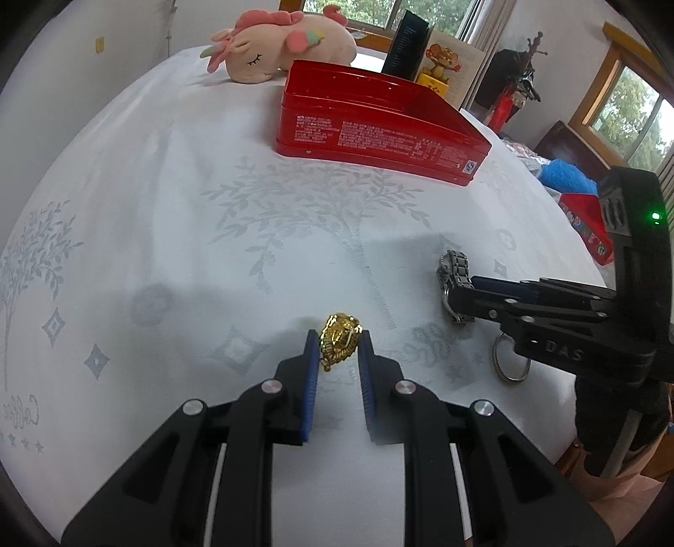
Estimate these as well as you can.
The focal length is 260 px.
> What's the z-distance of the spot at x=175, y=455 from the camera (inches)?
1.7 in
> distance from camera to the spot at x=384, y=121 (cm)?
21.8 cm
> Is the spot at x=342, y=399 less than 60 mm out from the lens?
No
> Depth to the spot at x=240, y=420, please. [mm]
61 mm
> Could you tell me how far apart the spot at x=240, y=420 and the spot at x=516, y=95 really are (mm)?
2804 mm
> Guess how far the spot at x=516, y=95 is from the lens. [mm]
1507 mm
